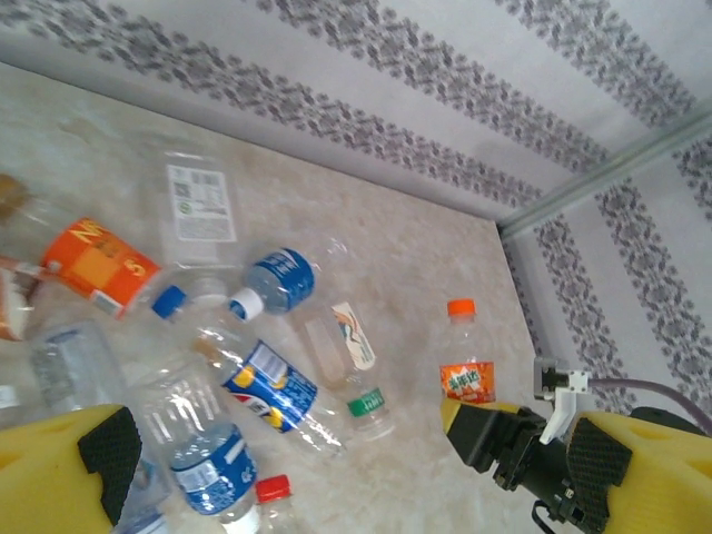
How far do the arm's fingertips sit from the orange cap at (463, 306)? I need it in m.
=> 0.411
Tell me the sideways distance I'd have to cover to line up with the orange-label bottle at (97, 264). I need it in m. Use signs: + is left.
=> +0.207
If the hand keeps moving straight where it points, how far until the fingertips are level with the orange-label bottle at (97, 264)? I need it in m.
=> 0.250
